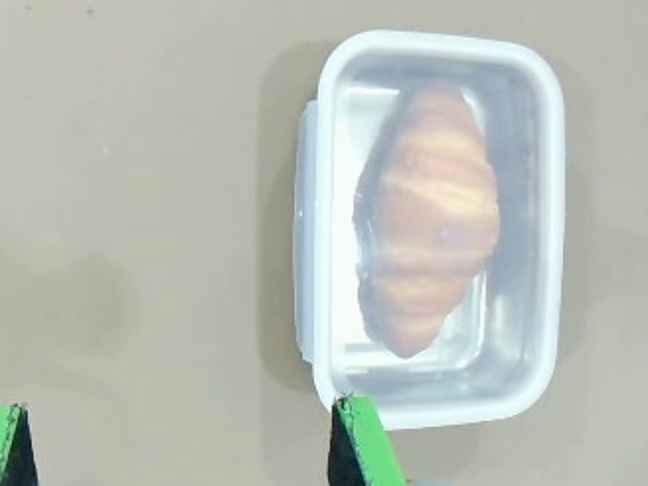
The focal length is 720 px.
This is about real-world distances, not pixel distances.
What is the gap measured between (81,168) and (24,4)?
0.093m

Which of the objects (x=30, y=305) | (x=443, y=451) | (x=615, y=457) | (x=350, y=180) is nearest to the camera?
(x=30, y=305)

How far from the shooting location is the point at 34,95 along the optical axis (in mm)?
343

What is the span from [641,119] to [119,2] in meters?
0.333

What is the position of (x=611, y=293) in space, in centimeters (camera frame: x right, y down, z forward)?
(18.9, 3.2, 44.5)

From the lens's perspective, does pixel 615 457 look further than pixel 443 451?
Yes

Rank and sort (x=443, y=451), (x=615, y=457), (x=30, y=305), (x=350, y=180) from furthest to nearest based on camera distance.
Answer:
(x=615, y=457) → (x=443, y=451) → (x=350, y=180) → (x=30, y=305)

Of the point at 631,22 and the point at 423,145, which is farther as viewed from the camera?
the point at 631,22

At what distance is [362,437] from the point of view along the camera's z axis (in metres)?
0.128

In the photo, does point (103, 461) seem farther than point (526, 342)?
No

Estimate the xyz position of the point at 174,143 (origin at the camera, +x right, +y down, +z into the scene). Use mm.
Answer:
(-77, -52, 364)

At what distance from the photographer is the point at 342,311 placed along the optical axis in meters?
0.395

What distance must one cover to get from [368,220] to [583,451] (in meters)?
0.223

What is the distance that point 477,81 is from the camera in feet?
1.337

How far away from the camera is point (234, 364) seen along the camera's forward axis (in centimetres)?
38.2

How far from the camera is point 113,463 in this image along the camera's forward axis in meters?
0.369

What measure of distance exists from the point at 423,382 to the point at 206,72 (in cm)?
21.3

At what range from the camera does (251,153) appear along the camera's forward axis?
37.5 centimetres

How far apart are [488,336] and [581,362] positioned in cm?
7.9

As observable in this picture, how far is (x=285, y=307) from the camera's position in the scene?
0.387m

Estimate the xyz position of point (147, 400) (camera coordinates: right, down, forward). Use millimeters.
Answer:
(-94, 85, 371)

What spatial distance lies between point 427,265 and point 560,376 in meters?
0.124

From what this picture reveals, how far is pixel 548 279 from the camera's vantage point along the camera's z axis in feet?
1.258
